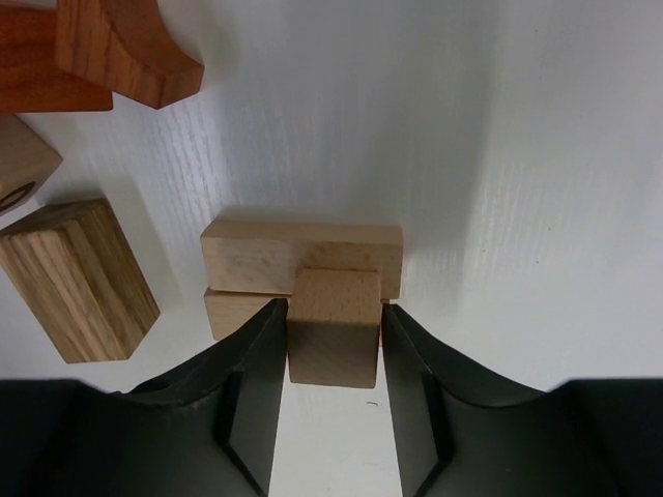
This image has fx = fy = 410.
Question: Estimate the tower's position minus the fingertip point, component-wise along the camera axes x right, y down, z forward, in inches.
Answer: (-0.4, -0.8, 0.1)

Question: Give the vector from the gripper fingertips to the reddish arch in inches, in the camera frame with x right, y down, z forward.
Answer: (-2.1, -3.0, -1.7)

